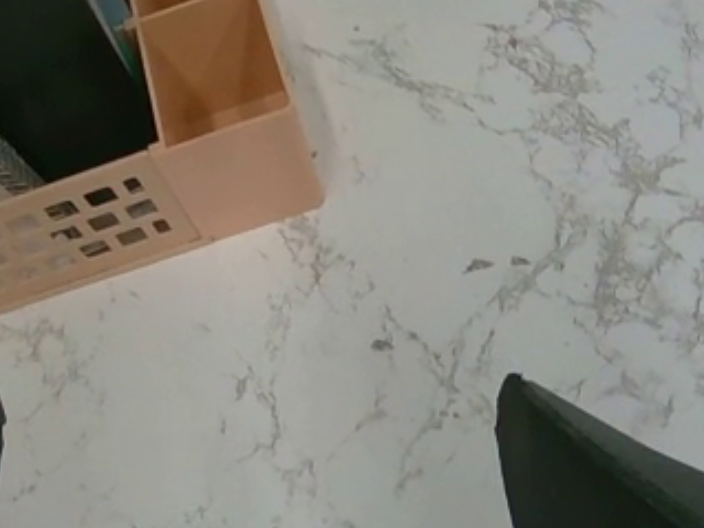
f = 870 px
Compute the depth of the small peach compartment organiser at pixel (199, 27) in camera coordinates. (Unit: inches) Depth: 17.4 inches.
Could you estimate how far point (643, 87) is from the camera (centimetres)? Estimated at 47.3 centimetres.
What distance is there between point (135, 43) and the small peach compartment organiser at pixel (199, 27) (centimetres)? Looks like 3.4 centimetres.
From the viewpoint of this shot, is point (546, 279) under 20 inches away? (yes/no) Yes.
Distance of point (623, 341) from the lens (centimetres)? Looks like 41.5 centimetres.
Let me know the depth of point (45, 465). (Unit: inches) Estimated at 16.7 inches.
